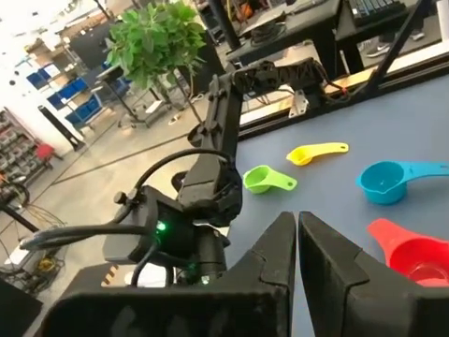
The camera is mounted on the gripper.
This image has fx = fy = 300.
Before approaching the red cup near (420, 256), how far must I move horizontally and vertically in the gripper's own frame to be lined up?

179mm right, 173mm down

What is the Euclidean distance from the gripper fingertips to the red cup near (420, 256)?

334mm

